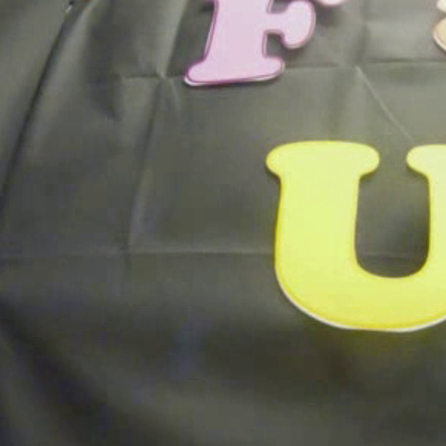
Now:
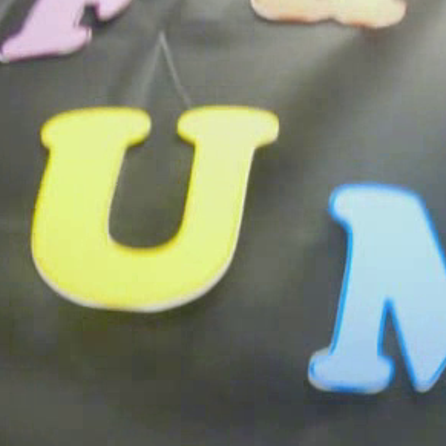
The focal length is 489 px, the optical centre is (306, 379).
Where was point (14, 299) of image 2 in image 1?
[247, 323]
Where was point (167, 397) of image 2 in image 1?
[412, 414]
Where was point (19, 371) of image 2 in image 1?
[259, 395]
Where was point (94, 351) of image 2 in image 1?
[340, 374]
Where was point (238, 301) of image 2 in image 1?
out of view
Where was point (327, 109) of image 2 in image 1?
out of view
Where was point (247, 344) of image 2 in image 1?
out of view
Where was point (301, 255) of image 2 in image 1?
out of view
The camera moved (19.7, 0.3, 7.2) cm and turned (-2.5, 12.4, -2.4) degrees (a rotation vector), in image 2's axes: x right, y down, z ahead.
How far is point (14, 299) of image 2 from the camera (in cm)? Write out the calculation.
Same point in image 1: (247, 323)
Lens distortion: too large to triangulate
Estimated depth ~ 61.5 cm
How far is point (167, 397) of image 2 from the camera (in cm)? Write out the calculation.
Same point in image 1: (412, 414)
Lens distortion: too large to triangulate
Estimated depth ~ 68.5 cm
